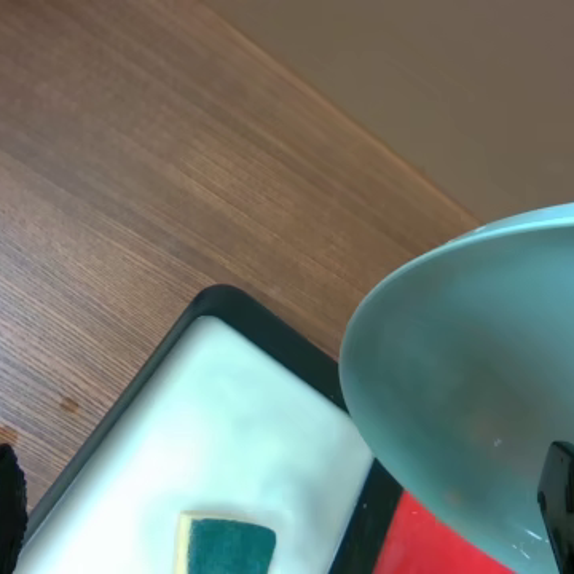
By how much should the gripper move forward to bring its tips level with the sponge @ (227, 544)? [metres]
Around 0.127 metres to go.
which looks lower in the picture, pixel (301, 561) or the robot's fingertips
In the picture, pixel (301, 561) appears lower than the robot's fingertips.
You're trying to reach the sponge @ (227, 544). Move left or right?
Confirmed: left.
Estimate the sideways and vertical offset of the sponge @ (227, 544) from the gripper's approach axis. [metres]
The gripper should go 0.031 metres left and 0.187 metres down.
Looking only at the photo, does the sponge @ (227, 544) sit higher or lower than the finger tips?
In the photo, the sponge @ (227, 544) appears lower than the finger tips.
